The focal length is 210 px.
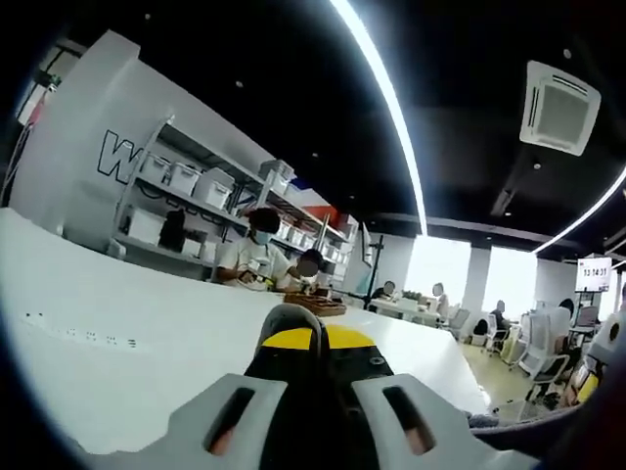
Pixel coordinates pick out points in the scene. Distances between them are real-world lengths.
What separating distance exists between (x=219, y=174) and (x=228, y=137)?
3.406 ft

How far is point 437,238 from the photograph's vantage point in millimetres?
5226

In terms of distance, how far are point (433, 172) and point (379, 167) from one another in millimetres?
959

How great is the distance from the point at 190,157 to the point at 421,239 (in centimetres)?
583.1

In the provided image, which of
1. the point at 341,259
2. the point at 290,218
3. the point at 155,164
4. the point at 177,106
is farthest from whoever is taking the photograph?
the point at 341,259

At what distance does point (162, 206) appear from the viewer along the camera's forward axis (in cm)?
197.0

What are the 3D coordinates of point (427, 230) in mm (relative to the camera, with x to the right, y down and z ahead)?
(3083, -81, 5114)

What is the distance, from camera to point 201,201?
6.059ft

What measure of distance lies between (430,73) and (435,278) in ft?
16.445

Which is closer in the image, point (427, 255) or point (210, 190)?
point (210, 190)

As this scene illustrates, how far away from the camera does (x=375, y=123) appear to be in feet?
7.484

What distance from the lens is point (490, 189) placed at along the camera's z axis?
8.612 ft

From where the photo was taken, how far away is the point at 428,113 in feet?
6.200

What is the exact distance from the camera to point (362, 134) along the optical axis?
2.544 metres

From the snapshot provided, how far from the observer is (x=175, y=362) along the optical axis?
23.1 cm

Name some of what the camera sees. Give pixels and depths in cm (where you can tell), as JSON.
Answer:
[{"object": "ceiling vent", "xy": [559, 106]}, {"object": "white table", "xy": [147, 313], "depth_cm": 33.1}]

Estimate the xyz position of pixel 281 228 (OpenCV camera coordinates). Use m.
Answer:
(-0.502, -0.071, 2.967)

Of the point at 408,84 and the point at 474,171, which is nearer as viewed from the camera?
the point at 408,84
